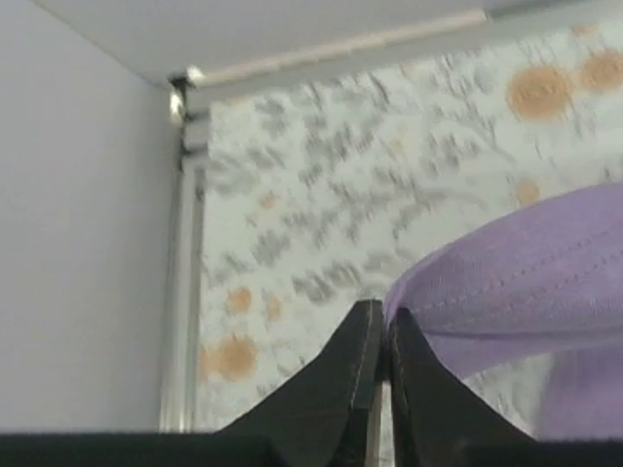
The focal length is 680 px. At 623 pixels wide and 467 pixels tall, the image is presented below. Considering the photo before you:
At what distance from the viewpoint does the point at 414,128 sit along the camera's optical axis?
43.8cm

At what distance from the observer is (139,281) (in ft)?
1.663

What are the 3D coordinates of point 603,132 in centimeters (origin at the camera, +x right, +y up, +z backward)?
(17.1, 6.0, -38.3)

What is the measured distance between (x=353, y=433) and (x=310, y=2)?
40.9 cm

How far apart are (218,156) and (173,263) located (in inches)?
3.42

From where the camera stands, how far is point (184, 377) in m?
0.474

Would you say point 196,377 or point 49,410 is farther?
point 196,377

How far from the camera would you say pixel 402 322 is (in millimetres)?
126

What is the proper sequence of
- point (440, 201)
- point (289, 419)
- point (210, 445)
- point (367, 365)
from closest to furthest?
point (210, 445) → point (289, 419) → point (367, 365) → point (440, 201)

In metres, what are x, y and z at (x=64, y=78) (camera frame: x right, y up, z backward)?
(-0.161, 0.102, -0.467)

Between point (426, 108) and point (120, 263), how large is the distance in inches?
9.37

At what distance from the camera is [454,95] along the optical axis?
0.432 m

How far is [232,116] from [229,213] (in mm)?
75

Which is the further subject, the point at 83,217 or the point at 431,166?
the point at 83,217

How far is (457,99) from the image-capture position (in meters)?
0.430

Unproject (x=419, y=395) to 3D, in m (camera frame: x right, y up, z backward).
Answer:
(0.015, -0.022, -0.091)

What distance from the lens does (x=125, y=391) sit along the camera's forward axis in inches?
18.79

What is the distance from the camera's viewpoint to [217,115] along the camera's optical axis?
0.512 m

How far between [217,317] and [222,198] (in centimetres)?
8.5

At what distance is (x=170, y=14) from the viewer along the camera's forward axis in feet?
1.525

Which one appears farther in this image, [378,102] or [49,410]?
[378,102]

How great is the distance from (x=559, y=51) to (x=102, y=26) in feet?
0.998

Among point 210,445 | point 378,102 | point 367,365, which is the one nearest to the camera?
point 210,445
